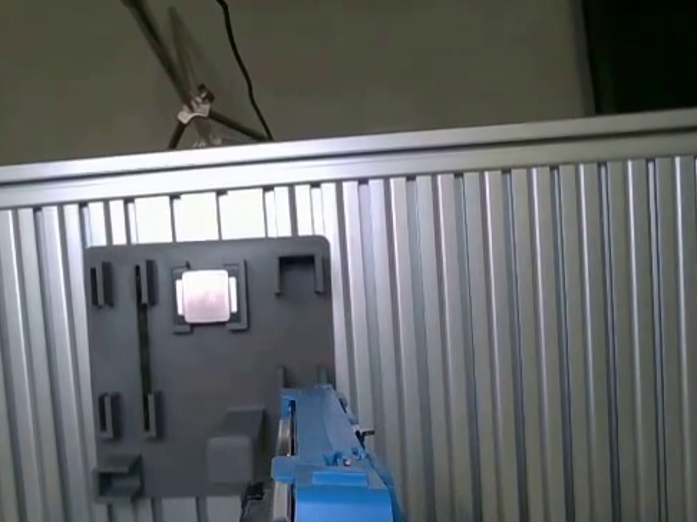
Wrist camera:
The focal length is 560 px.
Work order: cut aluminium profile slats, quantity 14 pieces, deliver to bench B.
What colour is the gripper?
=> The gripper is mostly blue.
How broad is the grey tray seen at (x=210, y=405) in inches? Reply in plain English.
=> Best guess: 8.0 in.
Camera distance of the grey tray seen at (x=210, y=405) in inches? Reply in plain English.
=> The camera is 18.7 in from the grey tray seen at (x=210, y=405).
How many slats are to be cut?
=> The work order calls for 14 pieces.
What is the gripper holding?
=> Nothing can be seen held in the gripper.
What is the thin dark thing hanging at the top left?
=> A black cable.
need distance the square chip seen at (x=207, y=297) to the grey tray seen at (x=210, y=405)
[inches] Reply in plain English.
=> Estimated: 3.6 in.
